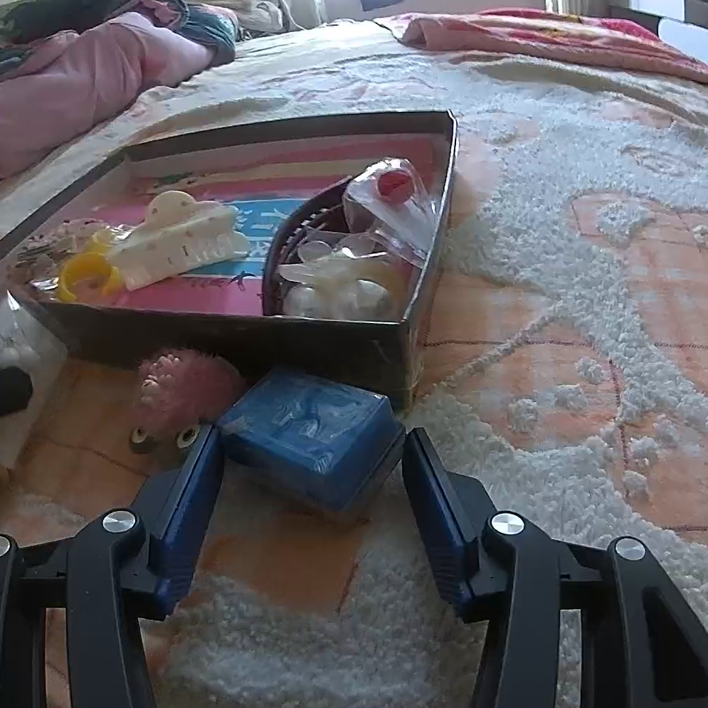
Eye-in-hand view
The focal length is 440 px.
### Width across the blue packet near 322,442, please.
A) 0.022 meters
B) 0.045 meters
B) 0.045 meters

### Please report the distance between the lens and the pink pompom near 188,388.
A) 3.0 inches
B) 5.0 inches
B) 5.0 inches

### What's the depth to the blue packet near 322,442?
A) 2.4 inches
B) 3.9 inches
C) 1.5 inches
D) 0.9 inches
B) 3.9 inches

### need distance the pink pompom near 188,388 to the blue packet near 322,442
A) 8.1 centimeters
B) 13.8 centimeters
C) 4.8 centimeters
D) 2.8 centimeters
C) 4.8 centimeters

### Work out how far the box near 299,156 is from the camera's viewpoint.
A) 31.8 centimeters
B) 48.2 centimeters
A) 31.8 centimeters

